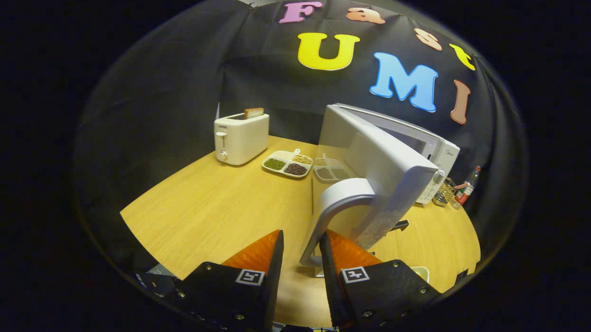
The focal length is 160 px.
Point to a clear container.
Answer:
(445, 192)

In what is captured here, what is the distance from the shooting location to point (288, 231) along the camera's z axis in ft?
0.91

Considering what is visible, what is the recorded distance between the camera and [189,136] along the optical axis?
687 millimetres

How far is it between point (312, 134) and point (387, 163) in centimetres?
70.0

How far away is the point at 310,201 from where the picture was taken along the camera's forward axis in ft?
1.20

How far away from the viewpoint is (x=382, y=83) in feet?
1.74

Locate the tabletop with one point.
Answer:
(206, 207)

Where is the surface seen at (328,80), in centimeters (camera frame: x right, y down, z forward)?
(15.1, -46.2, 61.4)

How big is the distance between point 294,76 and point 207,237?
0.80 metres

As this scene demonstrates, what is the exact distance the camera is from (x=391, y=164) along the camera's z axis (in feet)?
0.28

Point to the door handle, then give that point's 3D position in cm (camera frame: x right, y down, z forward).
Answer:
[332, 209], at (2.5, 3.5, 10.2)

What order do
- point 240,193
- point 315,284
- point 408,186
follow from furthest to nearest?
point 240,193, point 315,284, point 408,186

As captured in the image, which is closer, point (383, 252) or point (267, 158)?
point (383, 252)

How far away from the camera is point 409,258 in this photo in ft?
0.65

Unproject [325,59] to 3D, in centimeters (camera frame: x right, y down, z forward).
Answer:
(13.5, -58.1, 56.3)

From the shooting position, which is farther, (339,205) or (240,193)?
(240,193)

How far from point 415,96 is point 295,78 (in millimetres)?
584

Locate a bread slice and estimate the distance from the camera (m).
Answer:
(254,113), 0.471 m

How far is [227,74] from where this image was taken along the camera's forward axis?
704 millimetres

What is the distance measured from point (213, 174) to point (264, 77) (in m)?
0.62

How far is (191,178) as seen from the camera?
1.274ft
